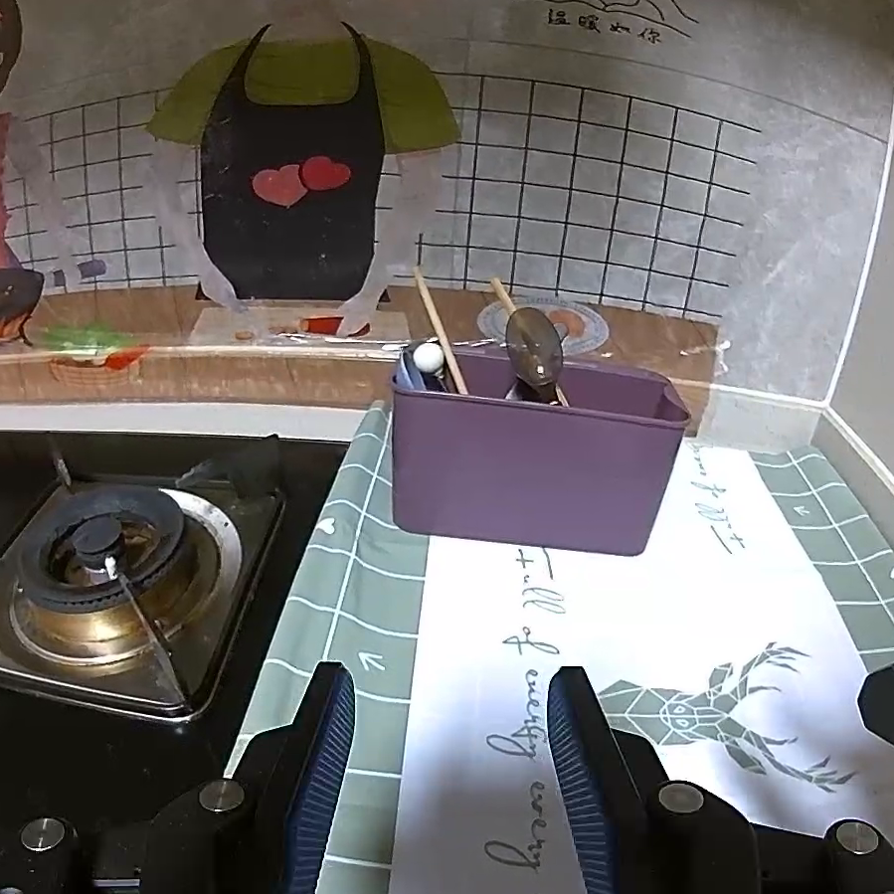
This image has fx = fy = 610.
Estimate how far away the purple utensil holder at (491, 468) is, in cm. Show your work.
Actual size: about 18.0 cm
Opposite edges: (392, 435), (672, 465)
Apparent size = sqrt((672 - 392)^2 + (465 - 435)^2) = 282 px
Depth = focal length * actual size / apparent size = 610 * 18.0 / 282 = 38.9 cm
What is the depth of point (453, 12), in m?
0.364
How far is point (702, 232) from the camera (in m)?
0.464
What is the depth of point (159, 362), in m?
0.543
